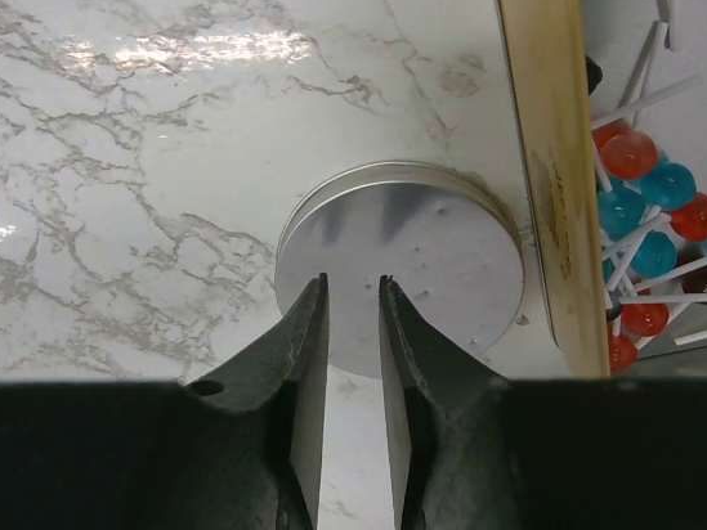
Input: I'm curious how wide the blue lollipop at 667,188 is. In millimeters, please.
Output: 14 millimetres.
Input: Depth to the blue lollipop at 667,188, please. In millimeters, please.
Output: 144 millimetres.
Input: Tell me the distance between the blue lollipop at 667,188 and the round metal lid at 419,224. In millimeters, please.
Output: 72 millimetres.
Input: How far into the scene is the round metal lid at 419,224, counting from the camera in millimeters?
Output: 155 millimetres.
